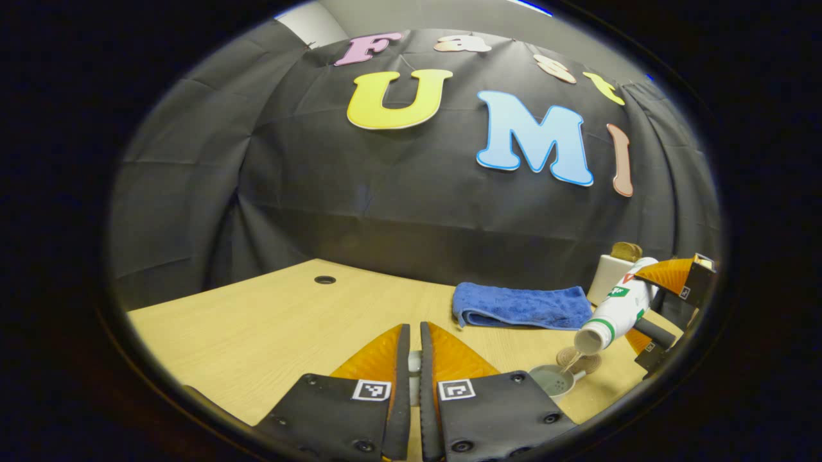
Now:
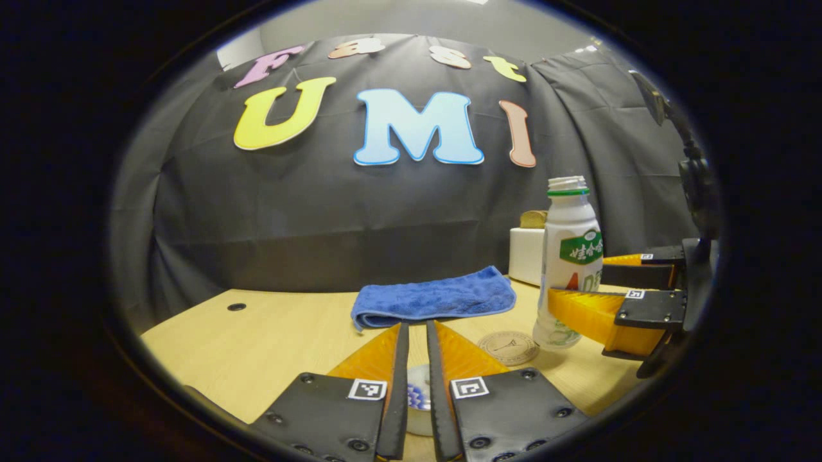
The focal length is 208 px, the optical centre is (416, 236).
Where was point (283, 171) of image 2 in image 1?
[401, 156]
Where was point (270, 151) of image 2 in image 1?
[389, 133]
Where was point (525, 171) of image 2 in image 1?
[623, 200]
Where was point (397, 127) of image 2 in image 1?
[518, 134]
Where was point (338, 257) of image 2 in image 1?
[444, 250]
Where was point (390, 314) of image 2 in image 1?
[492, 315]
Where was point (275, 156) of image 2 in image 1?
[393, 139]
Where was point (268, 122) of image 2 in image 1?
[386, 104]
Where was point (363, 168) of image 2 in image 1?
[484, 169]
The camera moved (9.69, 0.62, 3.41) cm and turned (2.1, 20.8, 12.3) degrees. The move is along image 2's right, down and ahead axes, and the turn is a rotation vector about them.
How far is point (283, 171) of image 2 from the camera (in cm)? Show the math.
Same point in image 1: (401, 156)
Lens distortion: too large to triangulate
Depth ≈ 52.9 cm
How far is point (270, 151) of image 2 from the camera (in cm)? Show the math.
Same point in image 1: (389, 133)
Lens distortion: too large to triangulate
Depth ≈ 50.9 cm
